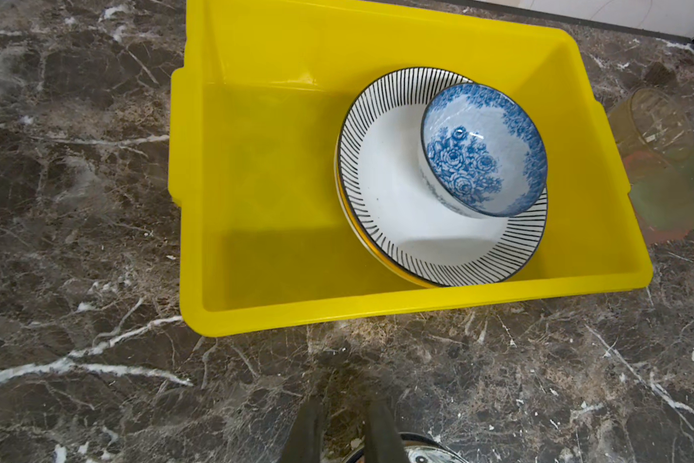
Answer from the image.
In a left-to-right mirrored copy of this picture, which half holds the part of the blue-floral bowl at (484, 157): left or right?
Options: left | right
-> left
If the camera were level and pointing due north, would the blue-floral bowl at (484, 157) be toward the east or west?
Options: west | east
-> east
